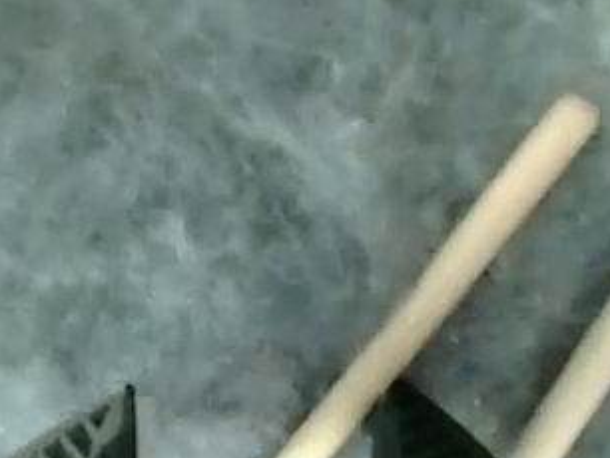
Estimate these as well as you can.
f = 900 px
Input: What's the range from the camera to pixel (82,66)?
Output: That's 13 centimeters.
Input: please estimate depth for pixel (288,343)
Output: 13 centimeters, roughly.
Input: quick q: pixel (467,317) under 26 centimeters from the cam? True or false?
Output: true
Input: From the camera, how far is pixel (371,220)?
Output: Around 13 centimeters.
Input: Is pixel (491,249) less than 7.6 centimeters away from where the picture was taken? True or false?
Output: false
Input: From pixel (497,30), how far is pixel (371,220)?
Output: Roughly 3 centimeters.
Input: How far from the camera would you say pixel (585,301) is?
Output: 13 centimeters or so.
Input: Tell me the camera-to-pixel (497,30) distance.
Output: I'd estimate 12 centimeters.
